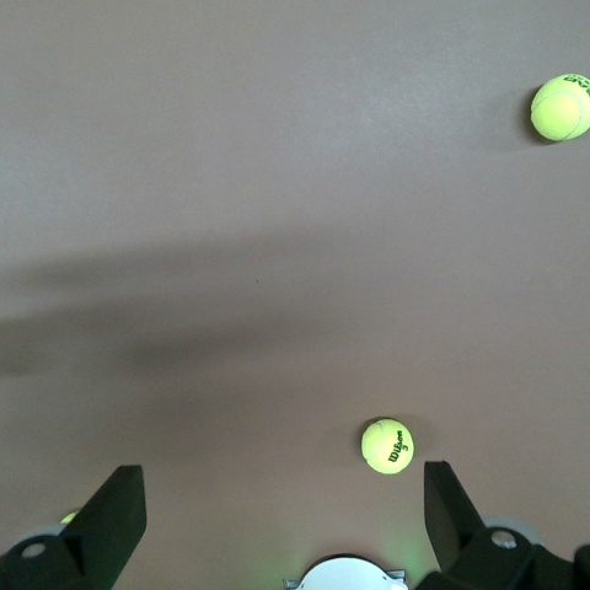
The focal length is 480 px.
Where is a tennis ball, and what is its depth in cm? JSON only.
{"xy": [566, 107], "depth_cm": 48.7}
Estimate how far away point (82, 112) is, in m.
0.55
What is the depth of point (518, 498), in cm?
67.7
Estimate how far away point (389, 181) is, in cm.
56.5
